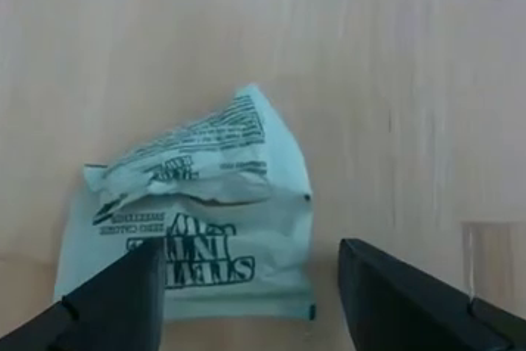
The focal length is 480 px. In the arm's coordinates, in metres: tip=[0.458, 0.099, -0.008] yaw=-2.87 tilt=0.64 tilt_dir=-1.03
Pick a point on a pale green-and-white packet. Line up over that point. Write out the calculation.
Pale green-and-white packet: pixel (190, 224)
Going straight down, the gripper lands at: (263, 264)
Offset right in the picture ~ -0.015 m
Offset up in the picture ~ 0.008 m
Picture right, in the arm's axes = (cos(yaw), sin(yaw)) = (cos(-2.87), sin(-2.87)) = (-0.963, -0.268)
Picture up, in the arm's axes = (-sin(yaw), cos(yaw)) = (0.268, -0.963)
Move = offset right * picture right + offset up * picture up = -0.015 * (-0.963, -0.268) + 0.008 * (0.268, -0.963) = (0.017, -0.004) m
Goal = tip + move = (0.458, 0.099) + (0.017, -0.004) = (0.475, 0.095) m
Length of the move = sqrt(0.017**2 + (-0.004)**2) = 0.017 m
Already lined up (within 0.02 m)? 0.017 < 0.02, so yes
